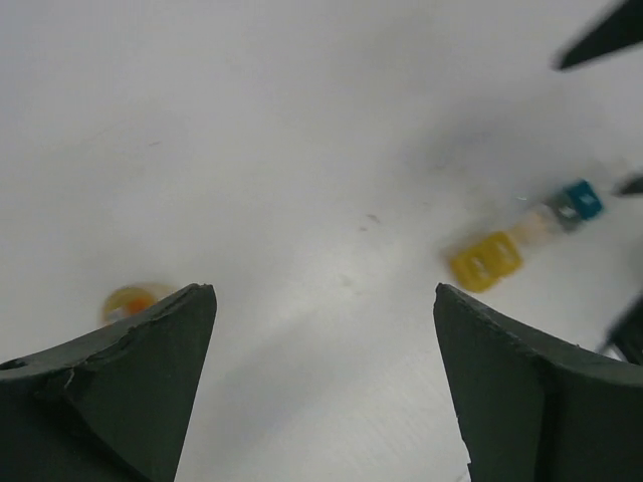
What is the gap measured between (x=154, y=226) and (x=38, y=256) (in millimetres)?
97

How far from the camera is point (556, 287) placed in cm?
39.9

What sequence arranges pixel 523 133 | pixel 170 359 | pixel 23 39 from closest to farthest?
pixel 170 359 < pixel 23 39 < pixel 523 133

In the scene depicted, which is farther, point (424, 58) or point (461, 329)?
point (424, 58)

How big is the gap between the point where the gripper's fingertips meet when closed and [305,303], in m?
0.211

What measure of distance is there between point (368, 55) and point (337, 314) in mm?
273

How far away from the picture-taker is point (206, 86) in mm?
382

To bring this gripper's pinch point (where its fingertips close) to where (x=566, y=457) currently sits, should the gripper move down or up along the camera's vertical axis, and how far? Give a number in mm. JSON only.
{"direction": "down", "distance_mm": 18}

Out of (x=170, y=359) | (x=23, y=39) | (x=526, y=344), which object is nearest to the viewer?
(x=526, y=344)

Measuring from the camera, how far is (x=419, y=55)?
1.396ft

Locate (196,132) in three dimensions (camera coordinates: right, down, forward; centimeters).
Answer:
(-11.9, -10.7, 37.2)

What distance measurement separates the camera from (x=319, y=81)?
402 millimetres

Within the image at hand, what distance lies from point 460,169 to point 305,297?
208mm

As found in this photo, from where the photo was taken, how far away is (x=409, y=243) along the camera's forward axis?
384mm

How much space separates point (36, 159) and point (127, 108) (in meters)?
0.090

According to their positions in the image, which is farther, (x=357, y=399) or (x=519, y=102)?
(x=519, y=102)

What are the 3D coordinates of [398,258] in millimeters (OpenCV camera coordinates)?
(73, 13, 379)

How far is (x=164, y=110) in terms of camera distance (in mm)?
371

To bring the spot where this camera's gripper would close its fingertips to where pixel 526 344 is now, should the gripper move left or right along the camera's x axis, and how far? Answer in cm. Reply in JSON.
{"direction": "right", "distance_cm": 4.5}

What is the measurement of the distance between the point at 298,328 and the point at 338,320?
0.119 ft

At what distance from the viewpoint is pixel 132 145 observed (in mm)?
360

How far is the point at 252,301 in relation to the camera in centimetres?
35.1

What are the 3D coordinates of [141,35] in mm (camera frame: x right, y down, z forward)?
(-177, -205, 382)

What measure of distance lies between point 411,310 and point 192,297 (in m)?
0.278

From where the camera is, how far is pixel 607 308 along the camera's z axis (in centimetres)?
40.4

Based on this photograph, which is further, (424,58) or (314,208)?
(424,58)

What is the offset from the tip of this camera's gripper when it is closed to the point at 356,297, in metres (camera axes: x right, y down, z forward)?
(0.032, 0.031, 0.216)
